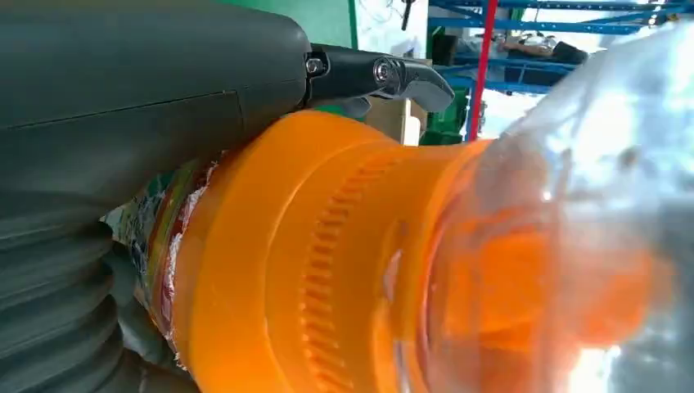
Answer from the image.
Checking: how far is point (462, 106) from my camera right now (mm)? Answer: 2467 mm
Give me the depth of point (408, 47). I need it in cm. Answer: 99.3 cm
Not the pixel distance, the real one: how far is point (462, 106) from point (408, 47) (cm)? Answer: 161.2 cm
